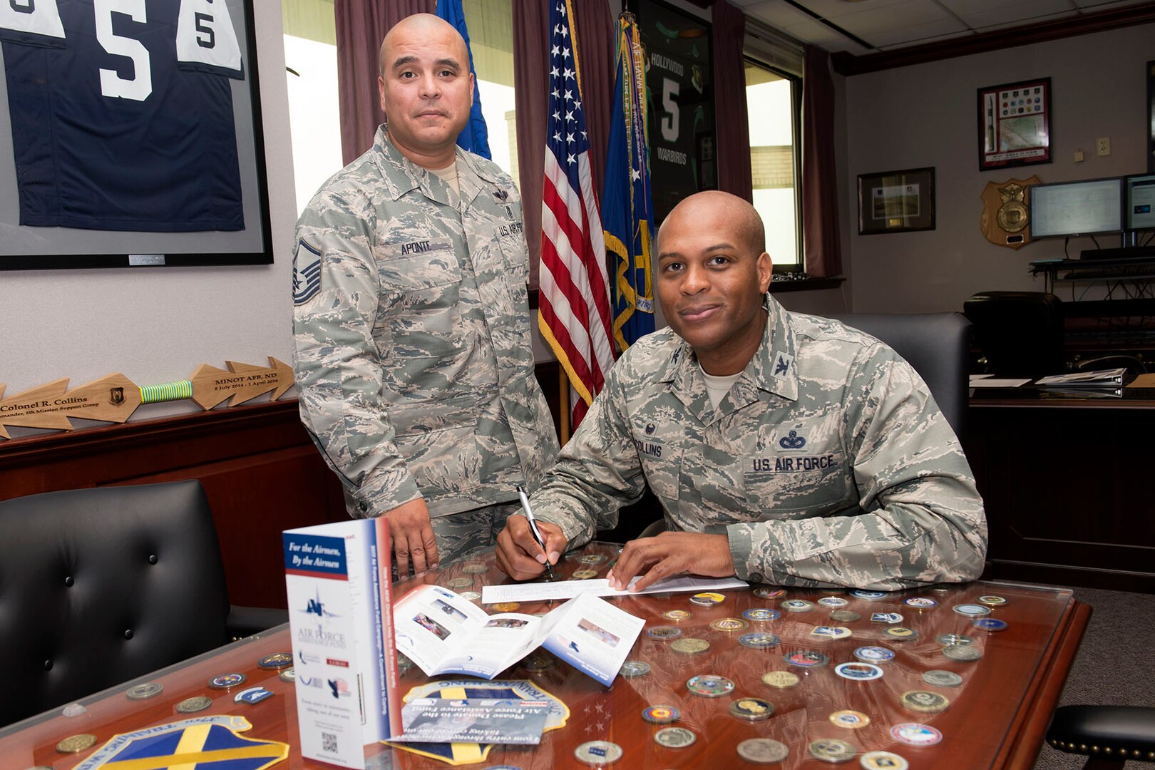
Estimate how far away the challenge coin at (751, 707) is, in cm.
84.6
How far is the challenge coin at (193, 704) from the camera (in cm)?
94.5
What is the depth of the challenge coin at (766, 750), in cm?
77.0
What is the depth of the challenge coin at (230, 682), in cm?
100.5
